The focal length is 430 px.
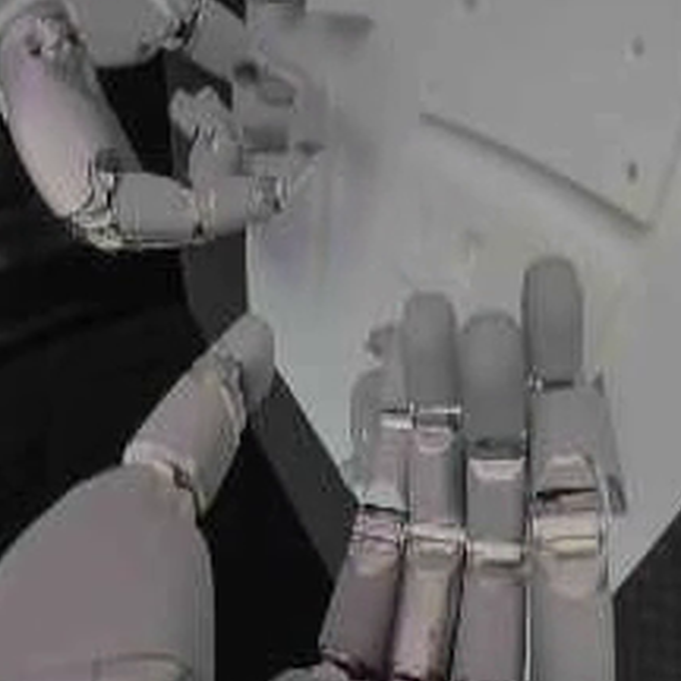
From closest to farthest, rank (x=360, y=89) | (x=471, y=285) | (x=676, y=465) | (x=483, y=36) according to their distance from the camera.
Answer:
(x=676, y=465) → (x=483, y=36) → (x=471, y=285) → (x=360, y=89)

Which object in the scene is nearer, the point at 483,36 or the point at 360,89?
the point at 483,36

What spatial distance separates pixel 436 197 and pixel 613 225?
0.082 meters

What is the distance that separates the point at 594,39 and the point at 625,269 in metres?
0.061

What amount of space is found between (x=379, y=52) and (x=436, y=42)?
0.046 metres

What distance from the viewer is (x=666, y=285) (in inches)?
4.60

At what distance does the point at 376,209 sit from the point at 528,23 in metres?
0.118

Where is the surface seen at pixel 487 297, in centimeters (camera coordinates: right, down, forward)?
(6.2, -1.5, 17.6)

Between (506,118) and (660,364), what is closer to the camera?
(660,364)

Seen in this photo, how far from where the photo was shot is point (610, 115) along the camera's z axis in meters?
0.117

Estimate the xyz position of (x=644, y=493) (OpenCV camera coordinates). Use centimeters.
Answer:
(11.3, 4.0, 13.1)

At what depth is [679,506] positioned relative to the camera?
12.0 centimetres

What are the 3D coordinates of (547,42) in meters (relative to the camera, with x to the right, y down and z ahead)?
(0.071, -0.084, 0.128)

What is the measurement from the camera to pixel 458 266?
188 mm

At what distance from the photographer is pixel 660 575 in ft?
0.421

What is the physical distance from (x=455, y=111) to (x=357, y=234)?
98mm

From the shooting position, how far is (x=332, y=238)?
282 mm

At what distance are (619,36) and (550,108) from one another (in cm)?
3.2

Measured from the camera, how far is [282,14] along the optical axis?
0.277 metres

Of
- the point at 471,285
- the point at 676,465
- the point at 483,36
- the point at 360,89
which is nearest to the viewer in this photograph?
the point at 676,465

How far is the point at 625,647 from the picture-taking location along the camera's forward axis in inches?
5.60

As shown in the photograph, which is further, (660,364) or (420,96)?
(420,96)

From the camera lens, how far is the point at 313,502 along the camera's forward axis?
42.4 cm
